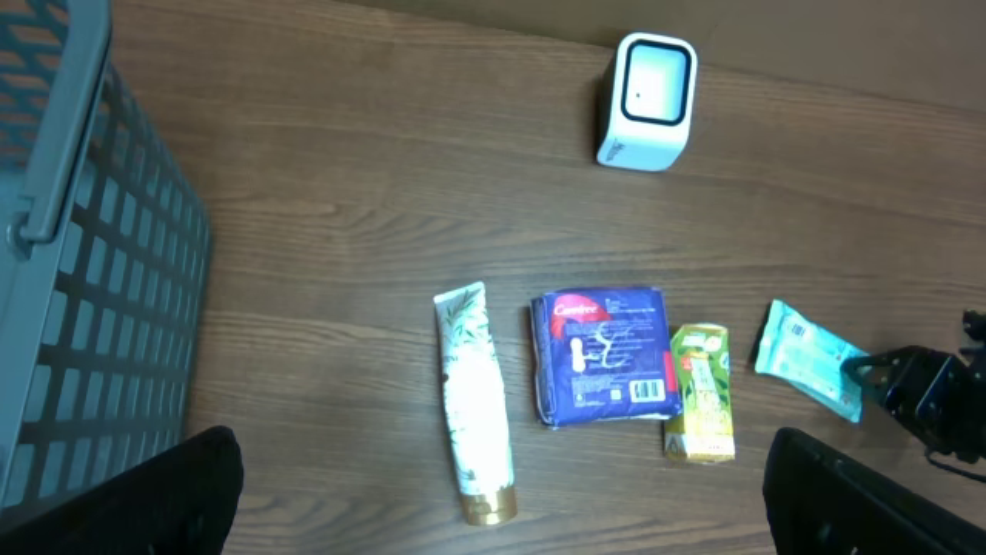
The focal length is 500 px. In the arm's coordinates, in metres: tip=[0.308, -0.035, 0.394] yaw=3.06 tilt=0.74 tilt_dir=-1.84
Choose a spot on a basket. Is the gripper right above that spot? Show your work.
Basket: at (103, 221)
Where the gripper would land: (422, 424)
Offset right in the image ≈ -0.192 m
Offset up in the image ≈ 0.112 m
Image right, in the arm's axes = (cos(yaw), sin(yaw)) = (cos(3.06), sin(3.06)) = (-0.997, 0.082)
Image up, in the arm's axes = (-sin(yaw), cos(yaw)) = (-0.082, -0.997)
Move = offset right * image right + offset up * image up = -0.192 * (-0.997, 0.082) + 0.112 * (-0.082, -0.997) = (0.182, -0.127) m
New position = tip + move = (0.308, -0.035) + (0.182, -0.127) = (0.490, -0.162) m
Distance to move = sqrt(0.182^2 + (-0.127)^2) = 0.222 m
Lined up (within 0.02 m)? 0.222 >= 0.02, so no
